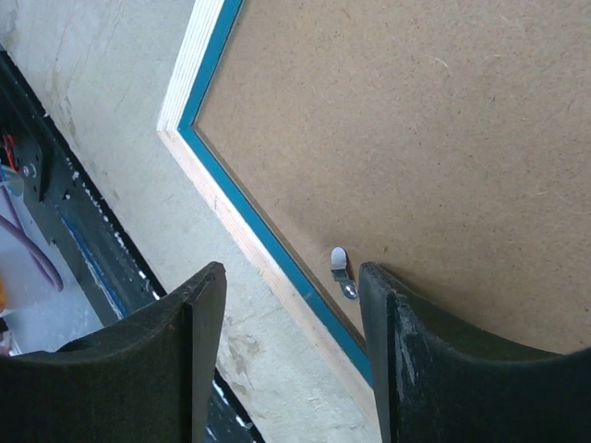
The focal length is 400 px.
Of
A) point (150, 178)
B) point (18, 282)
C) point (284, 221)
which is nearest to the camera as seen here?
point (284, 221)

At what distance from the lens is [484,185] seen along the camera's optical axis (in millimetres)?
118

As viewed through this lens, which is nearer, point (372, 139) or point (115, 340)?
point (115, 340)

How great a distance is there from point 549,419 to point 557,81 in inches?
3.51

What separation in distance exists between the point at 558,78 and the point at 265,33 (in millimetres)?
103

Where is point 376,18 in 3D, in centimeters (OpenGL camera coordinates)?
(2.5, 6.4, -12.7)

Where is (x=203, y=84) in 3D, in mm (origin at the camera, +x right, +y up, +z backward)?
(-42, 63, -184)

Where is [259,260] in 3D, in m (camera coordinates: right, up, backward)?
(-0.017, -0.018, -0.186)

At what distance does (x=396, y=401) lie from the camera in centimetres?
9.4

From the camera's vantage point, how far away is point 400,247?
0.141m

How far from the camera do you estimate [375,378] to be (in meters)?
0.122

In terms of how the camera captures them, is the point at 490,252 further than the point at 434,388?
Yes

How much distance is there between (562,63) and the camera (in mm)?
99

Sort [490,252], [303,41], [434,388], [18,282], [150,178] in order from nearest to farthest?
[434,388], [490,252], [303,41], [150,178], [18,282]

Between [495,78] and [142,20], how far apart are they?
0.634 feet

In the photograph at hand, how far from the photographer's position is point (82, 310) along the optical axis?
396 mm

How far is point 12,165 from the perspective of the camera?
40.2 centimetres

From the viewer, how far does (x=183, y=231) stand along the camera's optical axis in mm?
250

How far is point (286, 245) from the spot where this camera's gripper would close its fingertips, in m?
0.030

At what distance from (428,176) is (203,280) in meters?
0.078

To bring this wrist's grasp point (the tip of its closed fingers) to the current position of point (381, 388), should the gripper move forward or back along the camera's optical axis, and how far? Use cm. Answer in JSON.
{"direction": "back", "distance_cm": 3.9}

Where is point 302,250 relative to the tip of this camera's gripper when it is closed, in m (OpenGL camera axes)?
(0.004, 0.005, -0.024)

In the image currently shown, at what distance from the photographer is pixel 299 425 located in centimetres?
22.2

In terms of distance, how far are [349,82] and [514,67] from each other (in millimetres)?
52

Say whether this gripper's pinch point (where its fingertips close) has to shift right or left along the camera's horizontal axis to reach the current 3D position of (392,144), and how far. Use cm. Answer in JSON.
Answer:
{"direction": "right", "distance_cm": 3.4}

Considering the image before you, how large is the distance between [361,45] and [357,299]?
93mm

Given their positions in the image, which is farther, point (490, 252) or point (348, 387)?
point (348, 387)
